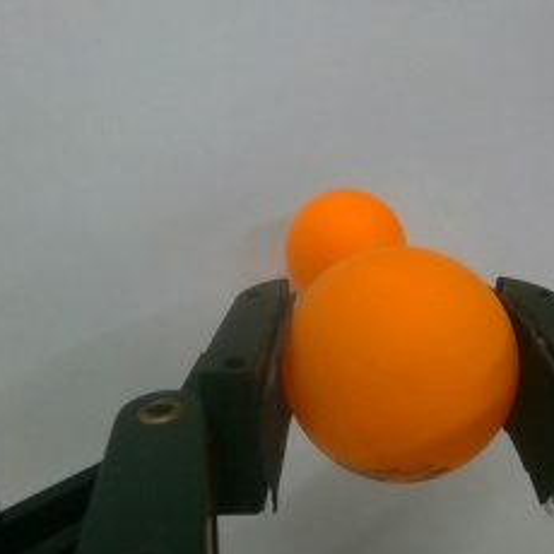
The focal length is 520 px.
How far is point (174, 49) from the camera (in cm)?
25.0
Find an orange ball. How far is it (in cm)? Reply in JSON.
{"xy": [401, 357], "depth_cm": 6.8}
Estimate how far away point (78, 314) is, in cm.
16.5
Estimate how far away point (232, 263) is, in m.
0.187
